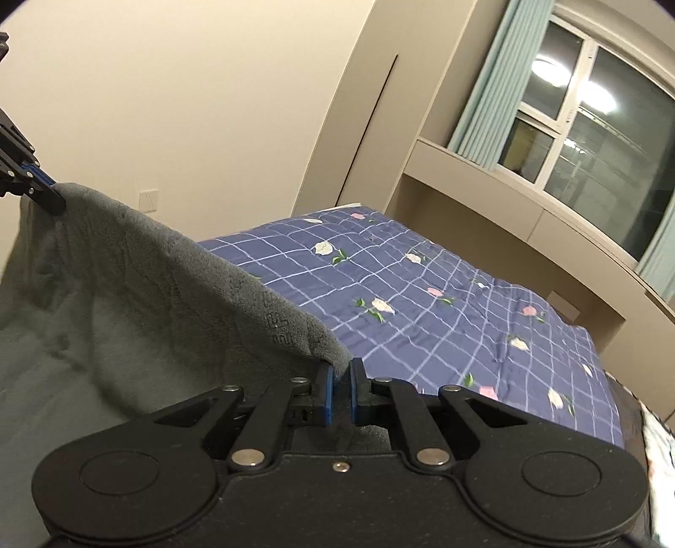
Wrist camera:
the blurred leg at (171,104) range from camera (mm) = Not in this picture.
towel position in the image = (126,304)
